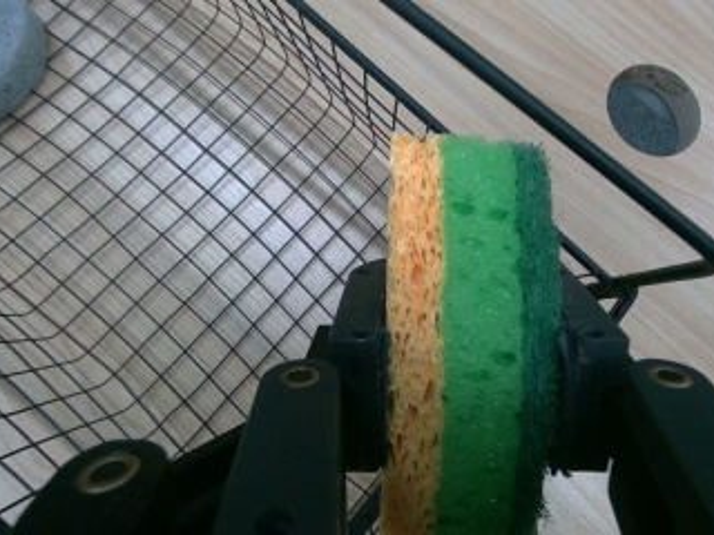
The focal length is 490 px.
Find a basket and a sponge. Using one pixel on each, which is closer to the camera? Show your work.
Basket: at (166, 206), depth: about 19.9 cm
Sponge: at (474, 306), depth: about 7.6 cm
Comparison: 7.6 < 19.9
Answer: sponge
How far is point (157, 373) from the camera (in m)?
0.187
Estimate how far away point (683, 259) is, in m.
0.224
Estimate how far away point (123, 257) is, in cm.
19.3
